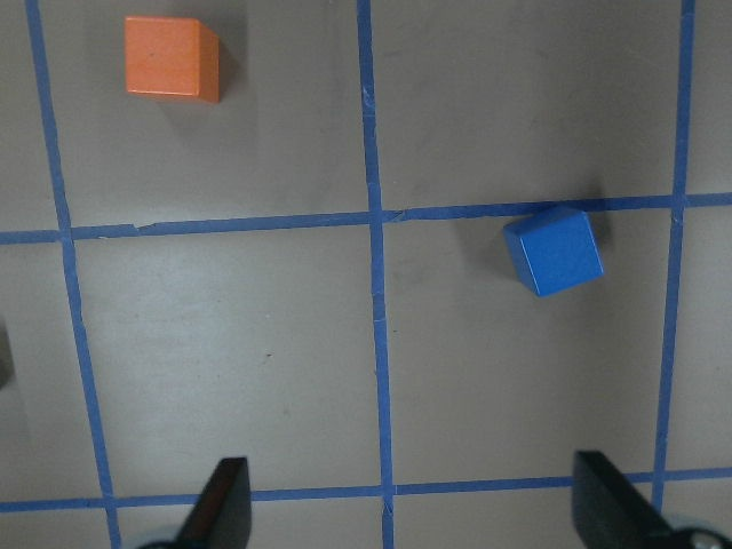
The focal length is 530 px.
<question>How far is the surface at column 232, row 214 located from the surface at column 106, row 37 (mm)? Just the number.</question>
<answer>154</answer>
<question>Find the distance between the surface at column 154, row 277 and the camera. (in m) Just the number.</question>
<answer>0.421</answer>
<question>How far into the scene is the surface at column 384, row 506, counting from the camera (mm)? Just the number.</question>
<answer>463</answer>
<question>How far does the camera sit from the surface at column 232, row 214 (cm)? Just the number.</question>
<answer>41.1</answer>
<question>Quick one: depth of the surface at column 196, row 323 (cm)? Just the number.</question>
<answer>42.8</answer>
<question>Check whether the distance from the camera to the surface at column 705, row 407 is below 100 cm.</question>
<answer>yes</answer>
